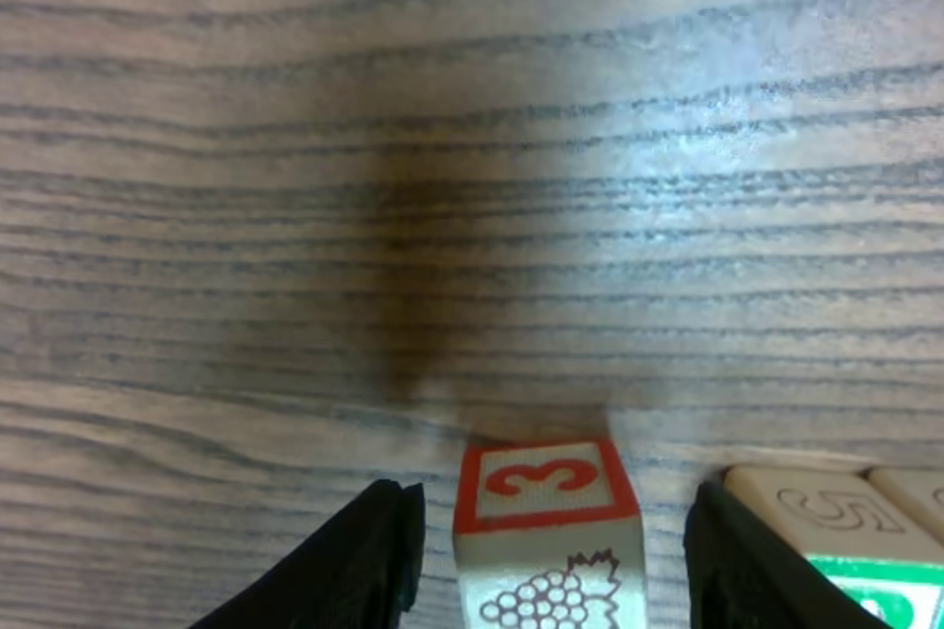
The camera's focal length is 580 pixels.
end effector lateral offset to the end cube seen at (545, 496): right by 0.3 cm
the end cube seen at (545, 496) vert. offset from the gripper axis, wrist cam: up by 0.1 cm
